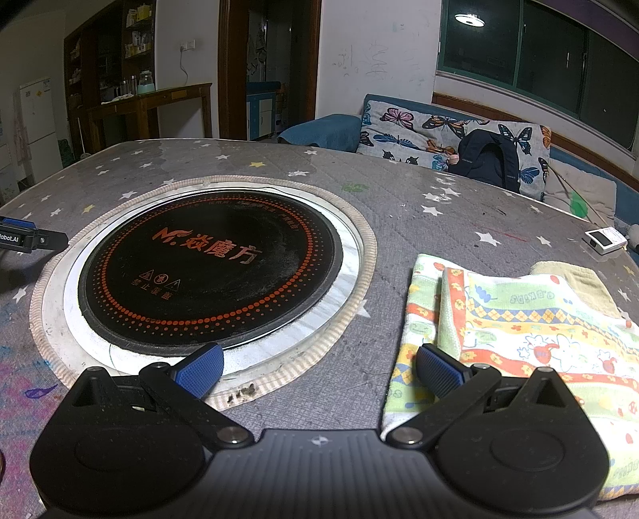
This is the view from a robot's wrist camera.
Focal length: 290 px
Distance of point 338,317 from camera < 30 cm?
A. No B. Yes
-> B
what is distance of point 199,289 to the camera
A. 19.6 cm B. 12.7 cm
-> A
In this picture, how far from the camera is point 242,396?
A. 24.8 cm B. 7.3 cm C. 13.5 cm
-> C
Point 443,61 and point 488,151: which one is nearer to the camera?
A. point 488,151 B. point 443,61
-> A
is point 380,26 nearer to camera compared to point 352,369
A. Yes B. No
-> B
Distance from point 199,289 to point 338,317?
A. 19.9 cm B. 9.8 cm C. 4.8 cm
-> B
